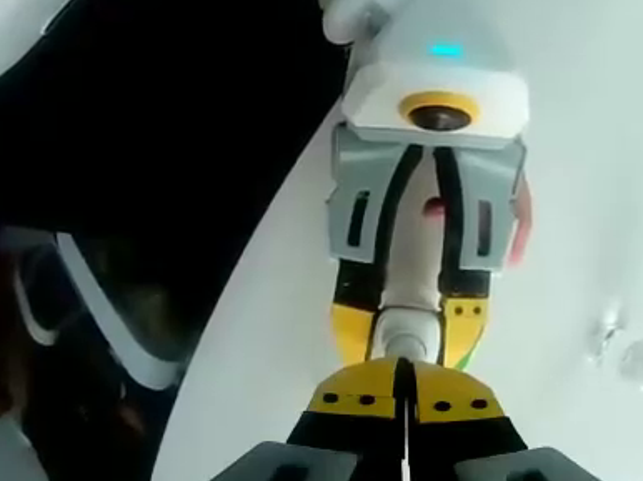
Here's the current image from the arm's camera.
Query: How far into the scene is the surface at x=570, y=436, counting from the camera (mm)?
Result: ~197 millimetres
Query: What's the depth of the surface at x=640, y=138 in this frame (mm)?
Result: ~180 millimetres
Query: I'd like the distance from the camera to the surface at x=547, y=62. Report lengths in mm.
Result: ~198 millimetres
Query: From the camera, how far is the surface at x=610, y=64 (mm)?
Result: ~183 millimetres
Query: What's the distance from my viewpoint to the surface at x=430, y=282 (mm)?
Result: ~226 millimetres
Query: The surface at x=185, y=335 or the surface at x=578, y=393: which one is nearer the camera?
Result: the surface at x=578, y=393
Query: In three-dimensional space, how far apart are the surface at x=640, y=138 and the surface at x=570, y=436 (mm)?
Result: ~249 millimetres
